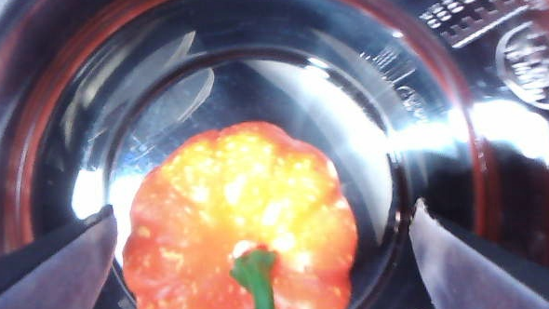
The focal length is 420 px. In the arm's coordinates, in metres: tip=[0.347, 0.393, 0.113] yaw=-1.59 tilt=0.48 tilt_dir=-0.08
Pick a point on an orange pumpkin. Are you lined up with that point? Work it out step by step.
Orange pumpkin: at (241, 234)
Where the gripper would land: (265, 215)
Error right in the image ≈ -0.007 m
Error up in the image ≈ -0.003 m
Image right, in the arm's axes = (cos(yaw), sin(yaw)) = (cos(-1.59), sin(-1.59)) = (-0.019, -1.000)
Image up, in the arm's axes = (-sin(yaw), cos(yaw)) = (1.000, -0.019)
Move = error right · image right + error up · image up = -0.007 · (-0.019, -1.000) + (-0.003) · (1.000, -0.019) = (-0.003, 0.007) m
Goal = tip + move = (0.347, 0.393) + (-0.003, 0.007) = (0.344, 0.400) m
Length of the move = √((-0.003)² + 0.007²) = 0.008 m
Lined up (within 0.02 m)? 0.008 < 0.02, so yes
